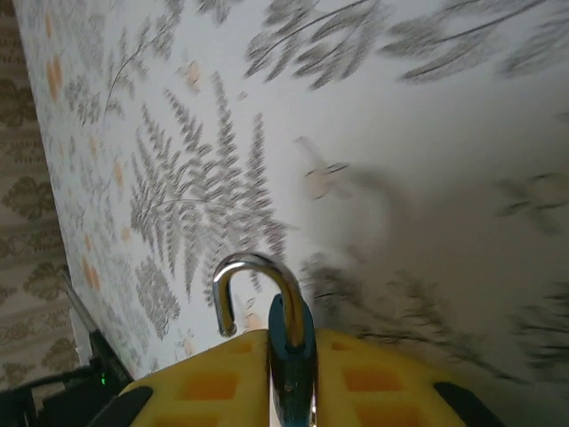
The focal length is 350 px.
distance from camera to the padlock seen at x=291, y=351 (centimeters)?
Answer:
8.3cm.
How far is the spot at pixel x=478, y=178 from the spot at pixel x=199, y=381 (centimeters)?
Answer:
6.8cm.
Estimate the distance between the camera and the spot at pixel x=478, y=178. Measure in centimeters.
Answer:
6.3cm.
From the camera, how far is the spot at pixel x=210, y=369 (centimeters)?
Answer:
7.2cm.
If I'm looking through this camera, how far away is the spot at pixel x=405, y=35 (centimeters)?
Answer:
6.8cm.
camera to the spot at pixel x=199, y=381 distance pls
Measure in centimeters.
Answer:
7.2cm.
